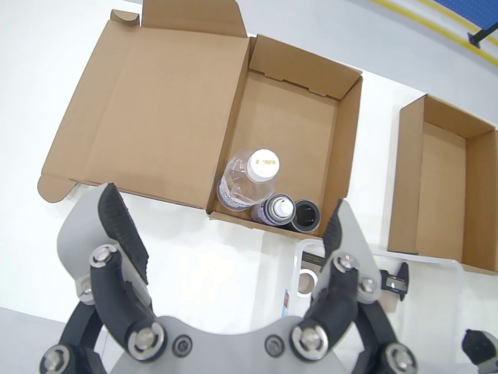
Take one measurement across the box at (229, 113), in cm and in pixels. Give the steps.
Physical size ≈ 49.5 cm
Endpoints: (75, 91), (355, 131)
Apparent size = √((355 - 75)² + (131 - 91)²) = 283 px
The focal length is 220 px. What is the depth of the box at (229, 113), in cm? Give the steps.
Depth = focal length × physical size / apparent size = 220 × 49.5 / 283 = 38.5 cm
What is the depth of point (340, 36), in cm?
151.0
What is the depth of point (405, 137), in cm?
44.0
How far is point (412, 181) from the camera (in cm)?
39.7
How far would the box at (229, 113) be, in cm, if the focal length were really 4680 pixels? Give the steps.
Depth = focal length × physical size / apparent size = 4680 × 49.5 / 283 = 818.6 cm
